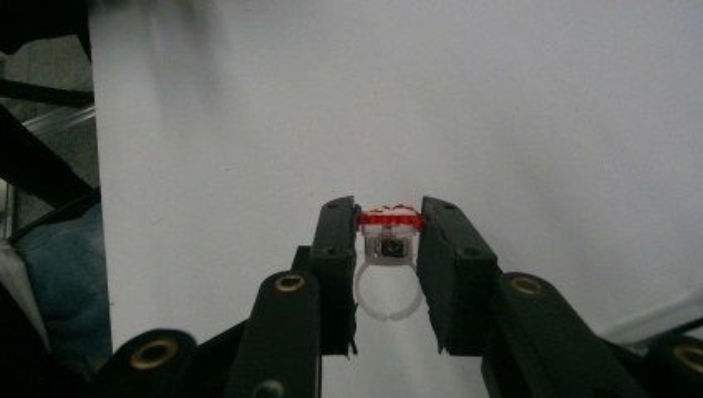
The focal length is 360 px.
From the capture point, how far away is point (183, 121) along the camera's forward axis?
0.226 meters

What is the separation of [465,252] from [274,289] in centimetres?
3.8

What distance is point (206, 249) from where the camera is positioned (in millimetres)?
187

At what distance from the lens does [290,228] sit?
18.2cm

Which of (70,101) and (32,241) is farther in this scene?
(70,101)

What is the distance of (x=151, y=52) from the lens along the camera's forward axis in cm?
25.8

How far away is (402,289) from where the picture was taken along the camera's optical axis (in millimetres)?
159

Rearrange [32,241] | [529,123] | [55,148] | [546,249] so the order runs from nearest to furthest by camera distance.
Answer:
[546,249] → [529,123] → [32,241] → [55,148]

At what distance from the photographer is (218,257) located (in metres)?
0.184

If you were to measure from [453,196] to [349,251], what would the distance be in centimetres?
10.9

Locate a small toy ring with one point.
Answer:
(390,241)

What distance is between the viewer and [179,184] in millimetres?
207

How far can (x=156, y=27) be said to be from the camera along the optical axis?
0.269m

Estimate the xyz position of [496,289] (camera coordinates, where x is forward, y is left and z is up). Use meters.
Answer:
(0.068, -0.028, -0.017)

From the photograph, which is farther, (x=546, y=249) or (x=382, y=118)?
(x=382, y=118)

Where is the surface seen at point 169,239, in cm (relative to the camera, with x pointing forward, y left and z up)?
(19.4, 9.7, -2.2)

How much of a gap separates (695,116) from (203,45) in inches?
11.18

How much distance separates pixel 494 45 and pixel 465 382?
17.4 centimetres
